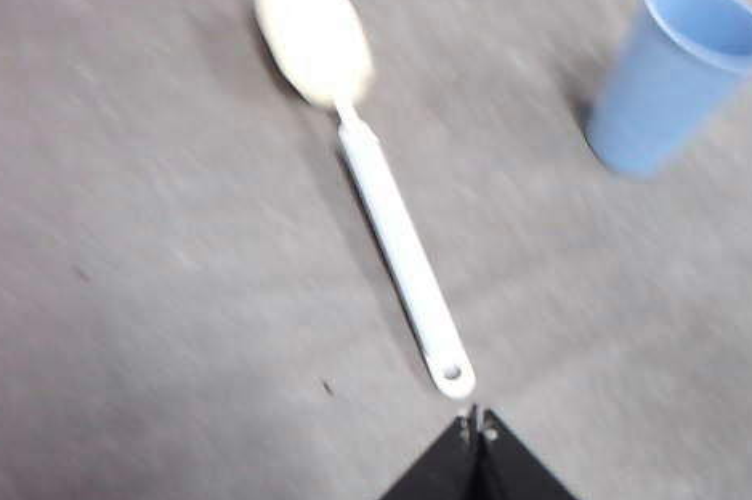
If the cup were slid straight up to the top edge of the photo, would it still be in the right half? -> yes
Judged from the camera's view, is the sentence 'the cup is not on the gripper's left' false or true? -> true
